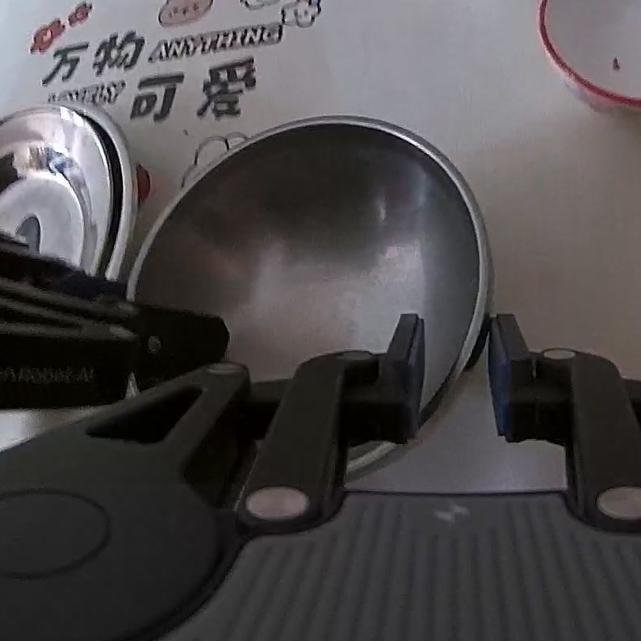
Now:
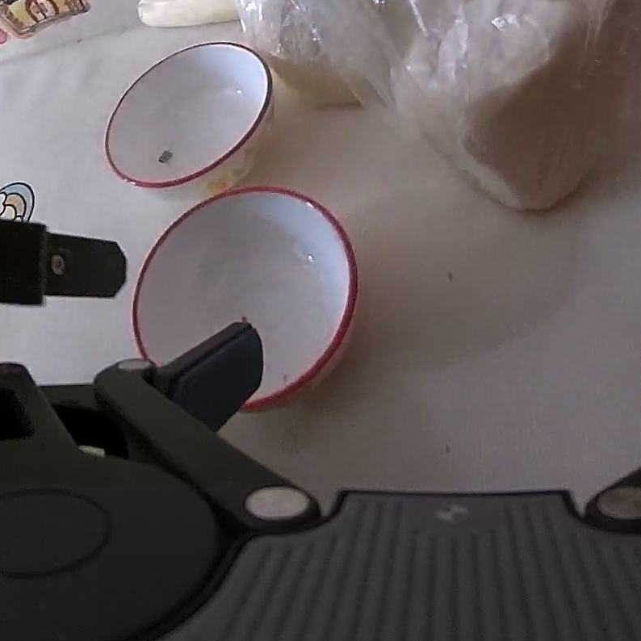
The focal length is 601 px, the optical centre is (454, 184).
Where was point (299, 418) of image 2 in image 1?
out of view
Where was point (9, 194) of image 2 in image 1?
out of view
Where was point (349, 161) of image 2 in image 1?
out of view
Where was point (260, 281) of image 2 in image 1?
[613, 37]
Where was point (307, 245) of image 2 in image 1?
out of view
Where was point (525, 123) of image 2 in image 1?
out of view
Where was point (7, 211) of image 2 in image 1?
out of view
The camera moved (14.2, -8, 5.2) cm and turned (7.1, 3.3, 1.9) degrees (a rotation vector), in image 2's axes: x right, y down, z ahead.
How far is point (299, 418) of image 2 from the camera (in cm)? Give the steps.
Match in image 1: out of view, so can't triangulate
Depth by eye ≈ 21.0 cm
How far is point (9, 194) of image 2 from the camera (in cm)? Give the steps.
Match in image 1: out of view, so can't triangulate
Depth by eye ≈ 28.9 cm
